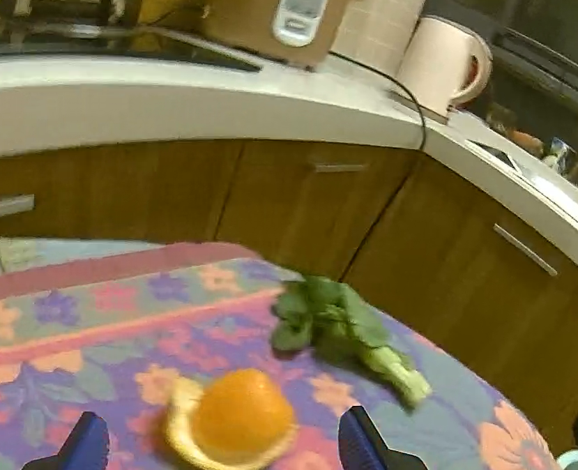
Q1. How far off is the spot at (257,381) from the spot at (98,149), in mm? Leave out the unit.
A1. 230

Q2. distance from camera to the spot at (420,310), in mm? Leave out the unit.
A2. 833

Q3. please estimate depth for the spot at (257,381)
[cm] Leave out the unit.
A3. 18.4

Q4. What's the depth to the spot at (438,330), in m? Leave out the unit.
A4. 0.814

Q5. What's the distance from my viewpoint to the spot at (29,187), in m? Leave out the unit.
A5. 0.277

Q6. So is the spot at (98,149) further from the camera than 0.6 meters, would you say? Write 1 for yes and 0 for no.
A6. 0

